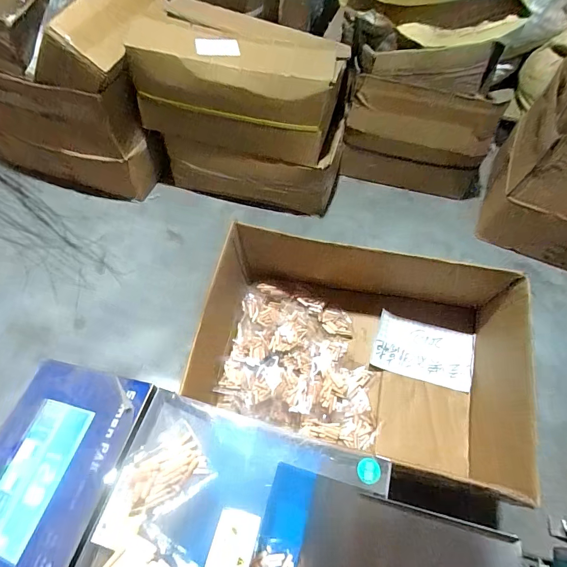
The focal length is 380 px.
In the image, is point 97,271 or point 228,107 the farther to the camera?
point 97,271

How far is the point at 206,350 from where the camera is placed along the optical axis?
0.797 metres

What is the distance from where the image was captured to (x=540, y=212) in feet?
2.975

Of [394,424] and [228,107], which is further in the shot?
[228,107]

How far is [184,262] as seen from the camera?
985 mm

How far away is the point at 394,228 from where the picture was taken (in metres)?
1.081

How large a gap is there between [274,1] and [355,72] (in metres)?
0.332

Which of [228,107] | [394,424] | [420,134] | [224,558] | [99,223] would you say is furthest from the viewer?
[99,223]

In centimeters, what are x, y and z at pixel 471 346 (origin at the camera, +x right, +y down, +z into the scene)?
(40.7, 13.5, 81.2)

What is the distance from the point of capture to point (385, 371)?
81.6 centimetres

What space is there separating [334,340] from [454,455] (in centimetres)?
31.7

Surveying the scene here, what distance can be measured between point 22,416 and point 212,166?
73.3 cm

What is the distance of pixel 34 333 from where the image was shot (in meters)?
0.891

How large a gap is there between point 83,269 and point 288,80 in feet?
2.258

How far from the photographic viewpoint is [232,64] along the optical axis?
2.593ft

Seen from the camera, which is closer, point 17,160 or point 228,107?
point 228,107

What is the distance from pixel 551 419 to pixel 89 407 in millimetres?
908

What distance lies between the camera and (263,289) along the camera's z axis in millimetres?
874

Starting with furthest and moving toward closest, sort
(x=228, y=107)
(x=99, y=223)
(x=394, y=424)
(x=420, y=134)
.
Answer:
(x=99, y=223) > (x=420, y=134) > (x=228, y=107) > (x=394, y=424)

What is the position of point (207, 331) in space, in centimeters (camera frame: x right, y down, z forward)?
(-16.1, 10.3, 80.0)

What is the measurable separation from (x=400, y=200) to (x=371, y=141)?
8.04 inches

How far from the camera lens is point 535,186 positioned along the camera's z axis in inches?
34.23

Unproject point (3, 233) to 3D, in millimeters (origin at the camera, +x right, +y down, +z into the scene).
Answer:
(-763, -136, 1025)
